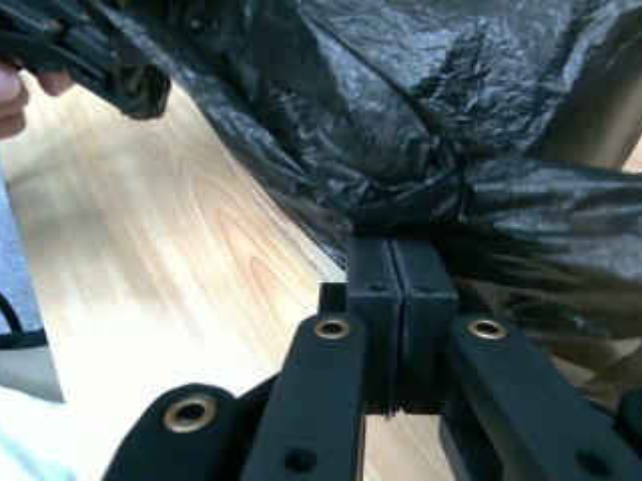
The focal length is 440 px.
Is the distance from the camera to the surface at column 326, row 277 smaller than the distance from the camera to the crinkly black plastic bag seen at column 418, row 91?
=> Nope
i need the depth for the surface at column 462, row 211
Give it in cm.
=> 9.8 centimetres
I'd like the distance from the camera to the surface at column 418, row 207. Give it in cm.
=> 9.9 centimetres
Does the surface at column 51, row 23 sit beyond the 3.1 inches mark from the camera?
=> Yep
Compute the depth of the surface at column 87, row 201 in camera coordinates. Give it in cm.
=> 32.6 centimetres
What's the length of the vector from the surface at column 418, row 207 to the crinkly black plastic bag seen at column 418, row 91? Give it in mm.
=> 29 millimetres
